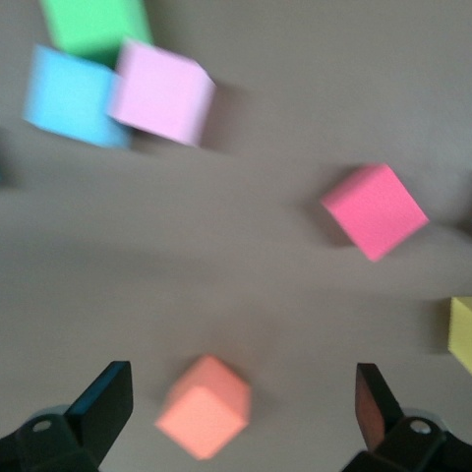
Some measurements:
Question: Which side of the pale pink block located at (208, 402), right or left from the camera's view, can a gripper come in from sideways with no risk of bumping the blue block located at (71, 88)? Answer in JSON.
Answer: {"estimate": "right"}

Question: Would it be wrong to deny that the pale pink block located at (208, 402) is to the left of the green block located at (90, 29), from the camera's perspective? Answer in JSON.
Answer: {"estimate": "no"}

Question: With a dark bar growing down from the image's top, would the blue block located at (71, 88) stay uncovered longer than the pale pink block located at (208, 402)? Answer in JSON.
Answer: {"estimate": "no"}

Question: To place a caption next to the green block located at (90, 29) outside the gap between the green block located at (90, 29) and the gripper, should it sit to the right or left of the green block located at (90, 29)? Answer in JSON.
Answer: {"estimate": "left"}

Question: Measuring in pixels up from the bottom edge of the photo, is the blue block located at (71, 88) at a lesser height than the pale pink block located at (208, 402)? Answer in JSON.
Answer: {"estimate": "no"}

